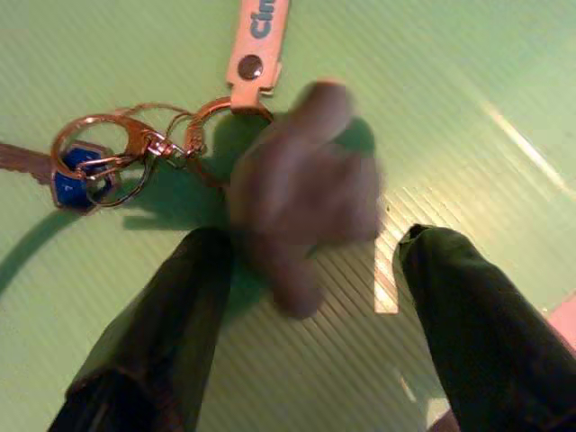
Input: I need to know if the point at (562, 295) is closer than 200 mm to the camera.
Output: yep
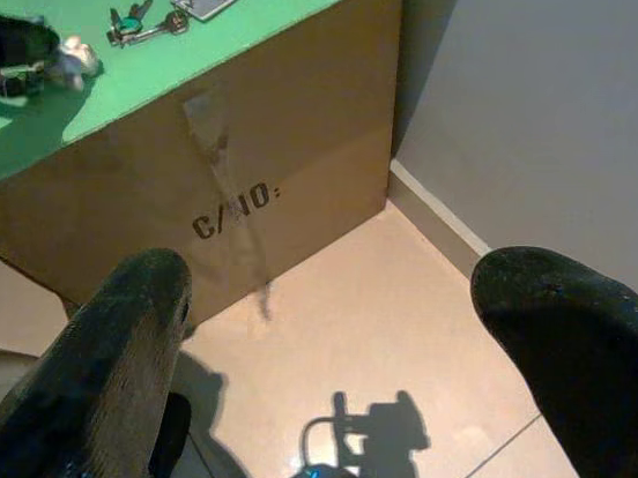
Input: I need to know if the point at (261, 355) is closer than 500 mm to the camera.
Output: nope
